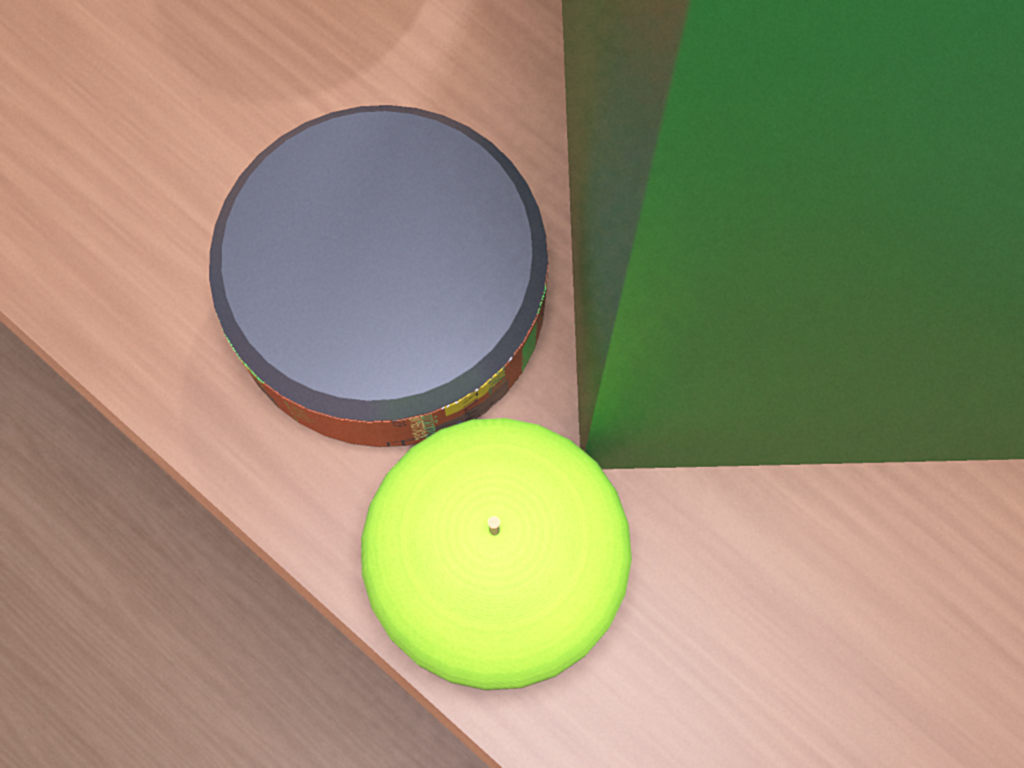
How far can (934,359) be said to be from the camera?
0.25m

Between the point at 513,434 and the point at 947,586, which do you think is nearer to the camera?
the point at 513,434

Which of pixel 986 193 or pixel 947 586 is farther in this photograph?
pixel 947 586

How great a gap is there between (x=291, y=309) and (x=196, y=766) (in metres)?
0.67

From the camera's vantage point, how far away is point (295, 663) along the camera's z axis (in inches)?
36.03

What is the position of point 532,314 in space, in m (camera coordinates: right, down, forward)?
(0.005, -0.017, 0.317)

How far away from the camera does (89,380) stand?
0.35m

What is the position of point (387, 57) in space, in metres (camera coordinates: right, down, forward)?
(-0.036, -0.095, 0.374)

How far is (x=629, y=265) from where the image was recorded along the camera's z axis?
200 mm

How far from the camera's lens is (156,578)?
0.93 m

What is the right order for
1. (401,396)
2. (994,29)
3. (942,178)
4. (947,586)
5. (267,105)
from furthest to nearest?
(267,105)
(947,586)
(401,396)
(942,178)
(994,29)

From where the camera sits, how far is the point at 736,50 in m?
0.14

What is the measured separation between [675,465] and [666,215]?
0.534 ft

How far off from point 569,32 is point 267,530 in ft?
0.50

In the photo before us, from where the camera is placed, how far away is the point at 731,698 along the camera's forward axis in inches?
12.70

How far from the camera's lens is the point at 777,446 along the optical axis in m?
0.32

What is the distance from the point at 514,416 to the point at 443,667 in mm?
81

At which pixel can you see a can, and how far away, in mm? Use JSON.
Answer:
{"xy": [381, 274], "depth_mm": 317}
